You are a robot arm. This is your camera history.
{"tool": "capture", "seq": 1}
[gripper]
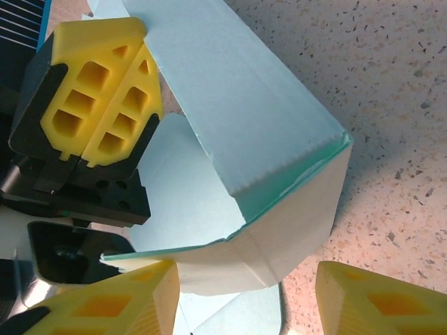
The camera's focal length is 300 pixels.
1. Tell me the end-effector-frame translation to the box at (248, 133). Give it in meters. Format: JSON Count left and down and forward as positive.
{"left_m": -0.001, "down_m": -0.041, "forward_m": 0.019}
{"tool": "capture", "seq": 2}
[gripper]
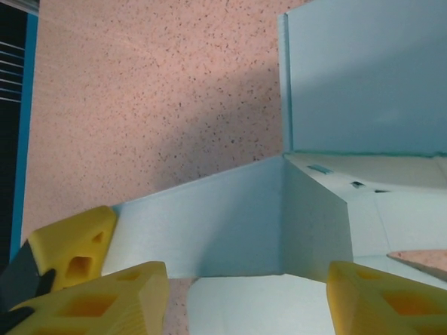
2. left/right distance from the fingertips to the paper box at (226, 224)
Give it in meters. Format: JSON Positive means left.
{"left_m": 0.007}
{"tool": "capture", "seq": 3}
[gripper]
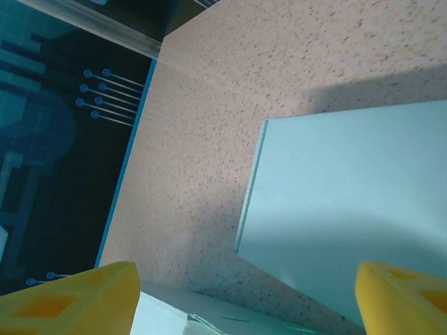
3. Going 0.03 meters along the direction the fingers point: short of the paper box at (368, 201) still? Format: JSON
{"value": true}
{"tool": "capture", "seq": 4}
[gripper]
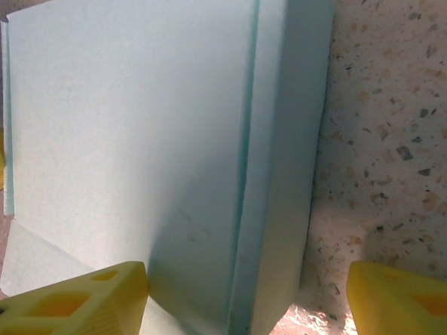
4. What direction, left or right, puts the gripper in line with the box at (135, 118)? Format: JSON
{"value": "left"}
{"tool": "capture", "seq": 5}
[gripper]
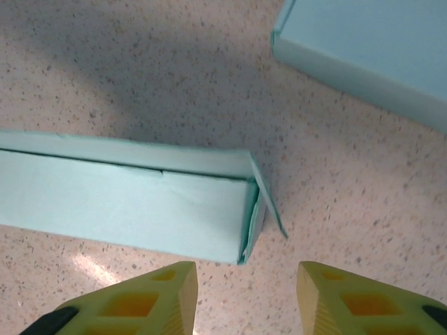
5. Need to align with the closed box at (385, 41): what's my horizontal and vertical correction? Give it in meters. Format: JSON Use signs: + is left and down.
{"left_m": -0.093, "down_m": -0.060}
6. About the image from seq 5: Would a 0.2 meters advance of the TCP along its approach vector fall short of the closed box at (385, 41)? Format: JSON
{"value": false}
